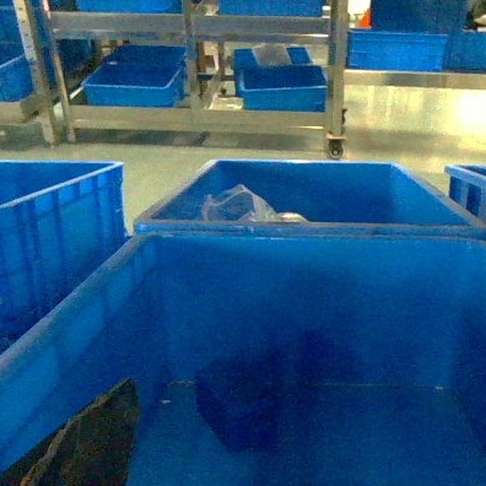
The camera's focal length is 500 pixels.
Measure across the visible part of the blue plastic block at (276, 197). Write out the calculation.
True span ≈ 34.6 cm
Opposite edges: (168, 195), (452, 201)
Span in the image = √((452 − 168)² + (201 − 195)²) = 284 px
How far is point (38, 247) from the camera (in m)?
0.62
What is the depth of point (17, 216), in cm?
56.9
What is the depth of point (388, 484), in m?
0.39
